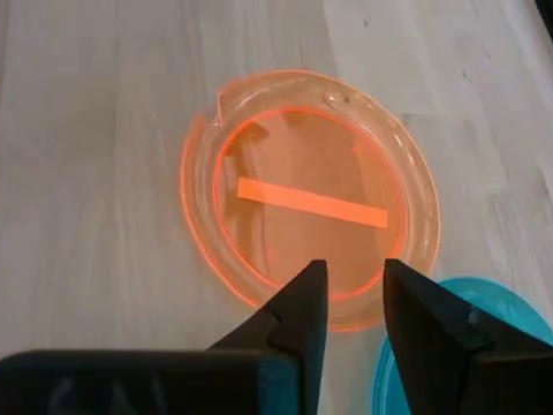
The left-right offset of the orange plate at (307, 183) with respect to the end effector is seventeen millimetres left.
